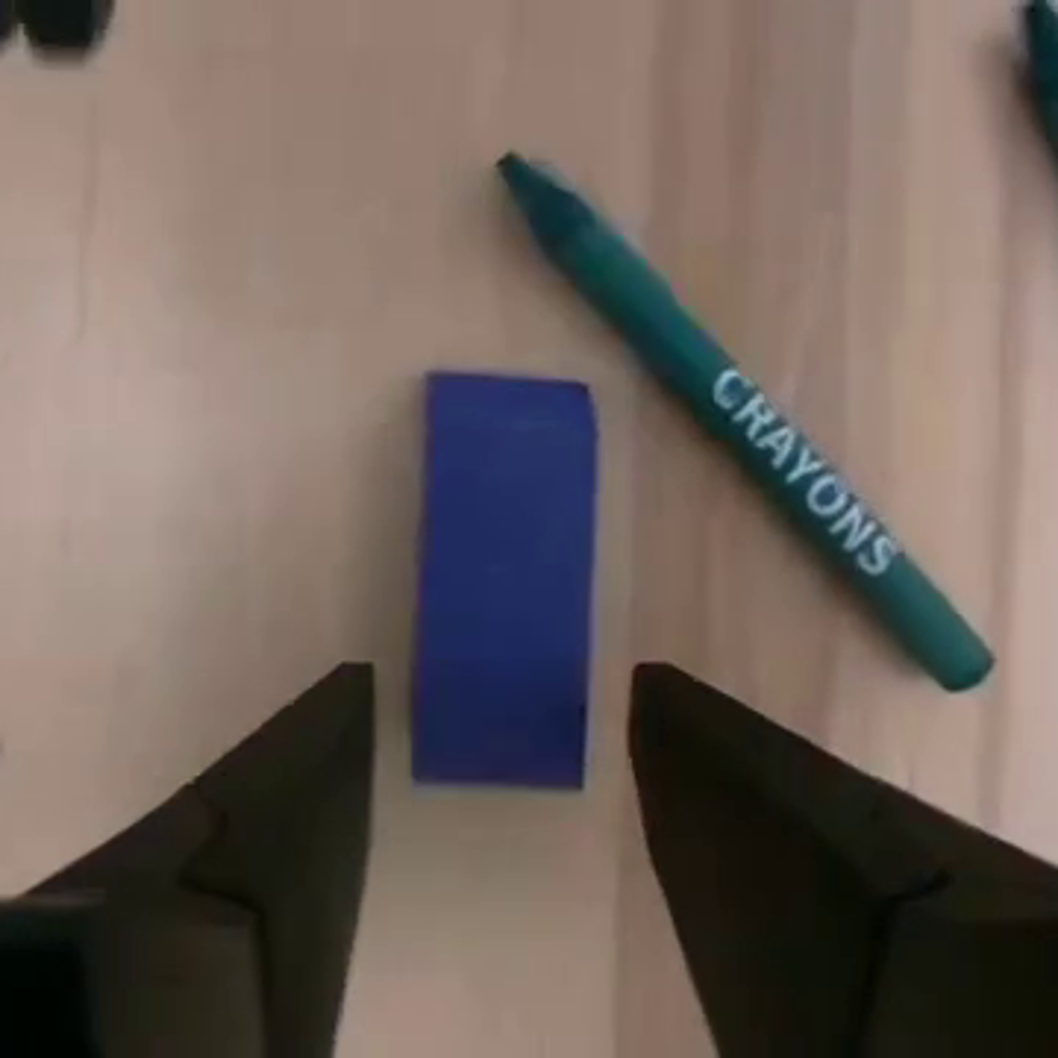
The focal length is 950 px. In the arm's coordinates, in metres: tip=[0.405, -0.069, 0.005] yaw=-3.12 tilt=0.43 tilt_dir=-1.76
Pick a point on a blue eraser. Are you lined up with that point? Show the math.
Blue eraser: at (506, 574)
Spot straight below the gripper: (521, 699)
Offset right in the image ~ -0.002 m
Offset up in the image ~ 0.014 m
Image right, in the arm's axes = (cos(yaw), sin(yaw)) = (cos(-3.12), sin(-3.12)) = (-1.000, -0.022)
Image up, in the arm's axes = (-sin(yaw), cos(yaw)) = (0.022, -1.000)
Move = offset right * image right + offset up * image up = -0.002 * (-1.000, -0.022) + 0.014 * (0.022, -1.000) = (0.002, -0.014) m
New position = tip + move = (0.405, -0.069) + (0.002, -0.014) = (0.407, -0.083) m
Distance to move = sqrt(0.002**2 + (-0.014)**2) = 0.014 m
Lined up (within 0.02 m)? 0.014 < 0.02, so yes
